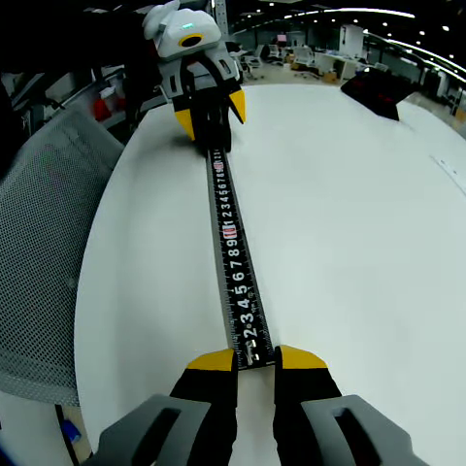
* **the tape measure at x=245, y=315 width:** 0.025 metres.
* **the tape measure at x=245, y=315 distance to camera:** 0.128 metres.
